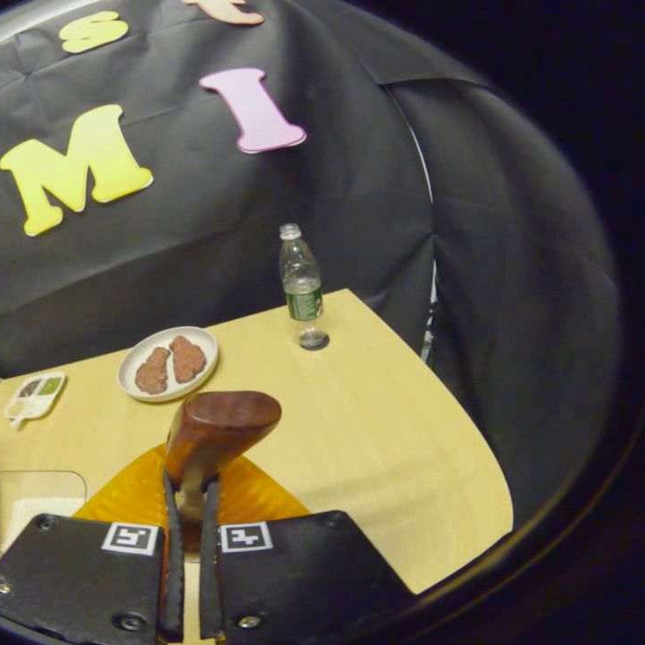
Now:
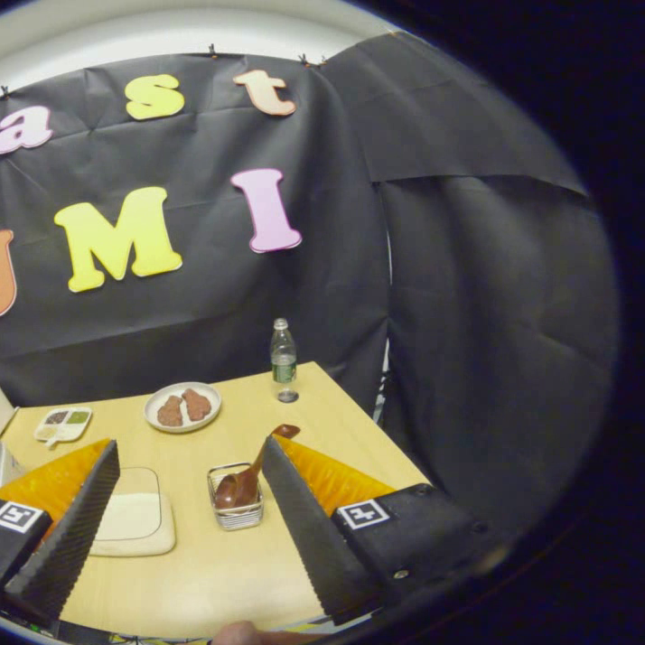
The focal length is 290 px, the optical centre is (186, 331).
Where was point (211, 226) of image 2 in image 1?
[183, 132]
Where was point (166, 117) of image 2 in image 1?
[110, 43]
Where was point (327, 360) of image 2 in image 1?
[364, 287]
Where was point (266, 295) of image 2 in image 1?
[271, 208]
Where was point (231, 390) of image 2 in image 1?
[234, 335]
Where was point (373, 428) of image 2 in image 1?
[439, 391]
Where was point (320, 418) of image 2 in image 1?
[356, 369]
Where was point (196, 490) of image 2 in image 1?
hidden
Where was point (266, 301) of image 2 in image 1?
[274, 215]
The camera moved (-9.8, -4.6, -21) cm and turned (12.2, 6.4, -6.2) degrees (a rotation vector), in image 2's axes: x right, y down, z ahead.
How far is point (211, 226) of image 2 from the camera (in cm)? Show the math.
Match in image 1: (183, 132)
Lens distortion: too large to triangulate
Depth ≈ 83.8 cm
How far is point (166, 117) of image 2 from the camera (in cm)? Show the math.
Match in image 1: (110, 43)
Lens distortion: too large to triangulate
Depth ≈ 73.5 cm
